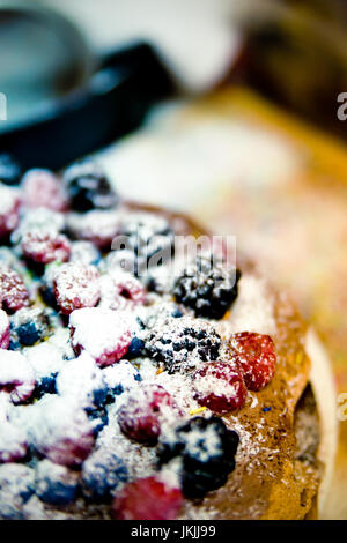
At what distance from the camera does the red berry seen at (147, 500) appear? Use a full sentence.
The distance between the lens and the red berry seen at (147, 500) is 18.7 cm.
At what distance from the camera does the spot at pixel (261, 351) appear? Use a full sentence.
The distance between the lens and the spot at pixel (261, 351) is 22.4 cm.
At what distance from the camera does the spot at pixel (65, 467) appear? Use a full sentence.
The distance between the lens and the spot at pixel (65, 467) is 19.4 cm.
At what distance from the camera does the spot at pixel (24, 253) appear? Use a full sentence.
The distance between the lens and the spot at pixel (24, 253) is 24.9 cm.
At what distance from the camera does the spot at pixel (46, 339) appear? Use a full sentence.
The distance between the lens and the spot at pixel (46, 339) is 22.6 cm.
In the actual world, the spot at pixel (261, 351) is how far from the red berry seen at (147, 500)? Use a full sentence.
The spot at pixel (261, 351) and the red berry seen at (147, 500) are 6.1 cm apart.
